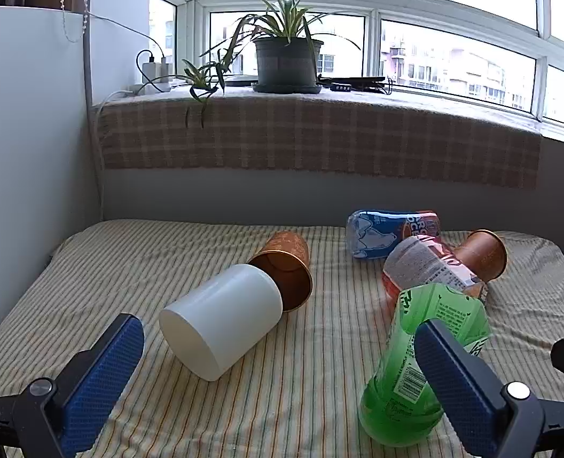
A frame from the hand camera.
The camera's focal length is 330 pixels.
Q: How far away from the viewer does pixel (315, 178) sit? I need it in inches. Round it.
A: about 23 inches
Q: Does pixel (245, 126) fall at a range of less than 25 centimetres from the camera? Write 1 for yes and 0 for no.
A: 0
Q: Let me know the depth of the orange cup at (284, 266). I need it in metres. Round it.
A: about 0.34 metres
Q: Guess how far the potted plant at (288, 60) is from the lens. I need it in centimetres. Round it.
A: about 58 centimetres
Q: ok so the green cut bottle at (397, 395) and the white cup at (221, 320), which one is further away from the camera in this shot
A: the white cup
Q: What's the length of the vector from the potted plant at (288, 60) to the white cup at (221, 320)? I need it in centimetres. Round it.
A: about 52 centimetres
